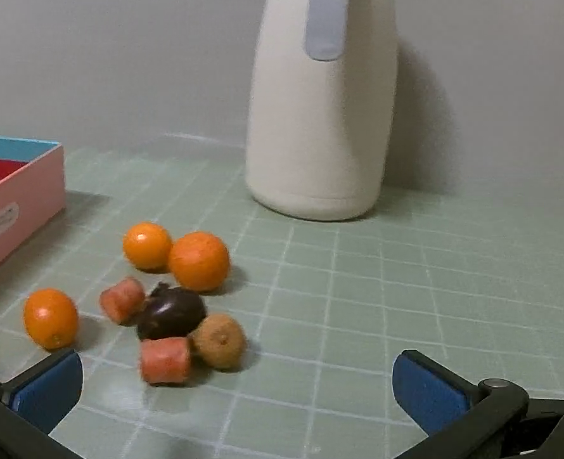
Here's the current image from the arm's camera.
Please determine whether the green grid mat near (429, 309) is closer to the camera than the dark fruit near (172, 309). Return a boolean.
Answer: false
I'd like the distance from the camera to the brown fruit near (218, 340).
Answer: approximately 23.1 cm
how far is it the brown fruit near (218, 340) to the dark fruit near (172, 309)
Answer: approximately 2.8 cm
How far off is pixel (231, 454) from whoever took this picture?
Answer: approximately 19.0 cm
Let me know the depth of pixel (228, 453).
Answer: approximately 18.9 cm
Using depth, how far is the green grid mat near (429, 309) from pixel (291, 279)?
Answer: approximately 9.8 cm
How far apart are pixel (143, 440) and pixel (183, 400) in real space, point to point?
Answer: approximately 3.1 cm
